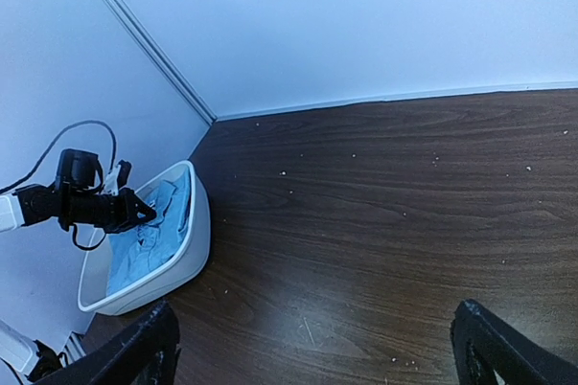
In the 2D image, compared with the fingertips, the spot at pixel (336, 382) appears lower.
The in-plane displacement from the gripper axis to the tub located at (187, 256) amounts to 200 mm to the left and 252 mm down.
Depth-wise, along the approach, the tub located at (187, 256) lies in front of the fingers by 305 mm.
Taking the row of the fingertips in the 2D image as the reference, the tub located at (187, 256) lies above it.
